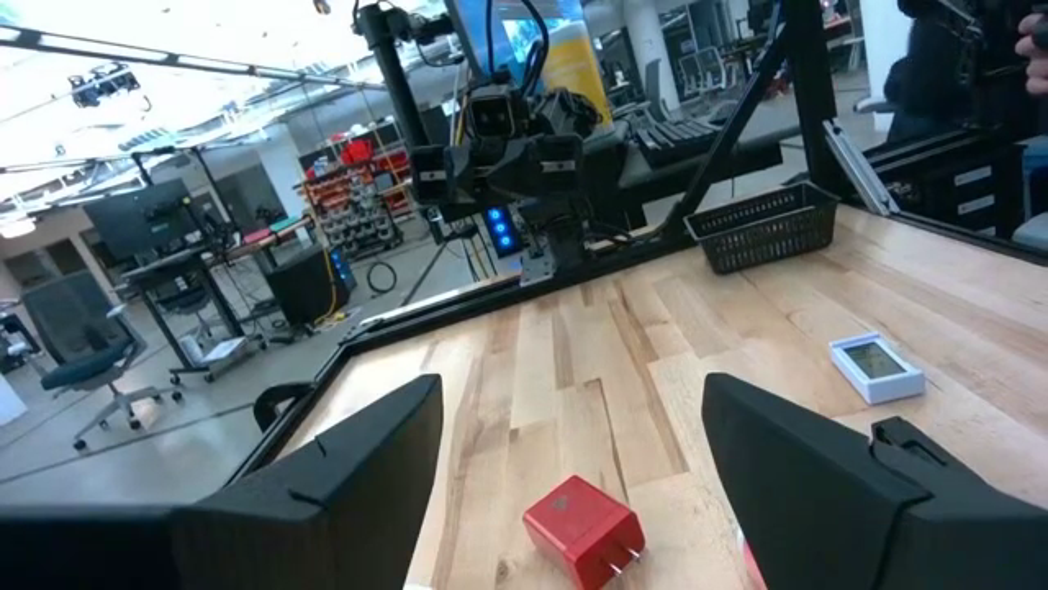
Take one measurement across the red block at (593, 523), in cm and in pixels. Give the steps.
Real span ≈ 4.5 cm
Edge pixels: (558, 558), (618, 500)
Apparent span = sqrt((618 - 558)^2 + (558 - 500)^2) = 83 px
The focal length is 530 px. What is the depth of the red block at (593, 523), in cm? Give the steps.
Depth = focal length * real span / apparent span = 530 * 4.5 / 83 = 28.7 cm
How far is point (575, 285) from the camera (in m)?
0.75
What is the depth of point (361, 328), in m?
0.86
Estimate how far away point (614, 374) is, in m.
0.49
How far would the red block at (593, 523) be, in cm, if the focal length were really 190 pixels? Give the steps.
Depth = focal length * real span / apparent span = 190 * 4.5 / 83 = 10.3 cm
